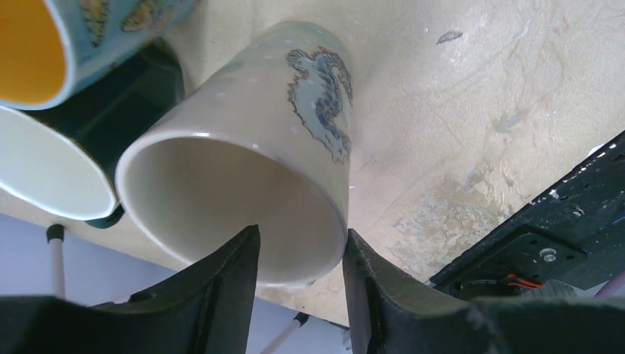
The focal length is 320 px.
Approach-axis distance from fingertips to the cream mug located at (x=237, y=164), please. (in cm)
4.6 cm.
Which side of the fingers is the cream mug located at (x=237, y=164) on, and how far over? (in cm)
3.7 cm left.
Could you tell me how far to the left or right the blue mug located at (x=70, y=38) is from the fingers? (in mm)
78 mm left.
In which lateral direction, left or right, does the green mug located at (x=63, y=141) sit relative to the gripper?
Left.
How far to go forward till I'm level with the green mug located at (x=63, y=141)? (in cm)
3.7 cm.
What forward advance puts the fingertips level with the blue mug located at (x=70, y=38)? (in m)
0.029 m.
